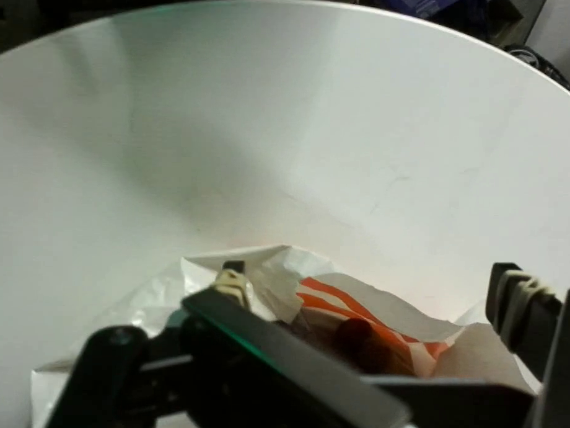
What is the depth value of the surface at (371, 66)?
12.8 in

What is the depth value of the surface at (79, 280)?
14.1 in

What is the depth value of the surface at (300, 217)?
14.2 in

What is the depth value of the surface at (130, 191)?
13.3 in

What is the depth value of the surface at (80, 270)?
14.0 in

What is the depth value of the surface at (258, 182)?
13.7 in

